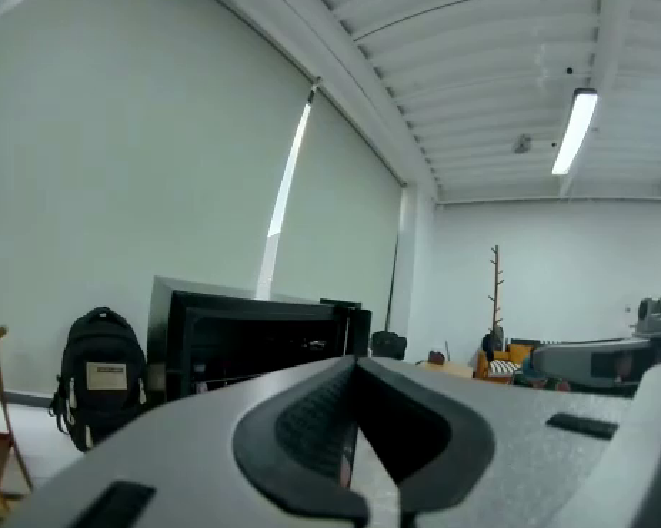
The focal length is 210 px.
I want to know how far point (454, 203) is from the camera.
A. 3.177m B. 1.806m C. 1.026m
A

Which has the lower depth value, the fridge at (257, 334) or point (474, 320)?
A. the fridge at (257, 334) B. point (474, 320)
A

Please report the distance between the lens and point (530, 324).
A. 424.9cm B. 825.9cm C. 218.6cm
C

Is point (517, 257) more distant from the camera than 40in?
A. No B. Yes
B

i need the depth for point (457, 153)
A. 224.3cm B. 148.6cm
A

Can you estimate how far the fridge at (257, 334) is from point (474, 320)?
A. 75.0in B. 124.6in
B

